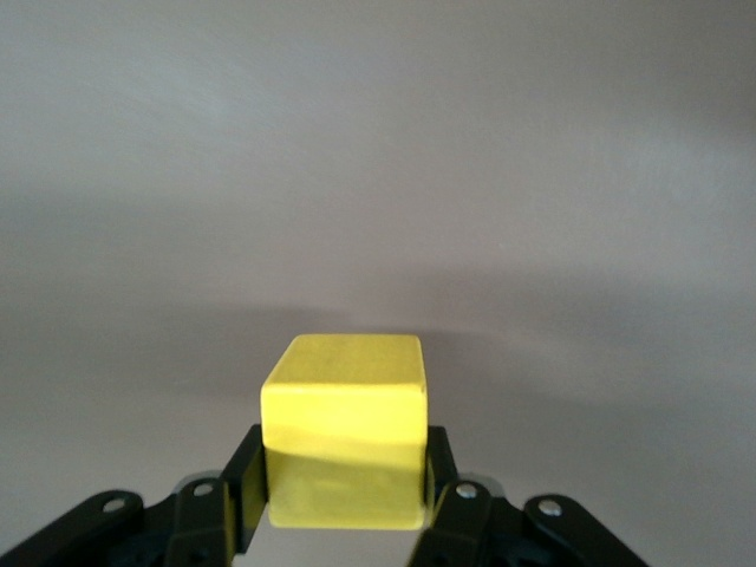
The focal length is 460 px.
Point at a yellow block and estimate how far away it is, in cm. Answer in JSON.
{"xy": [343, 396], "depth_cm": 13.7}
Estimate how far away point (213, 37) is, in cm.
22.3
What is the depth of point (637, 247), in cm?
23.2
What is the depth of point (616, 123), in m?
0.220
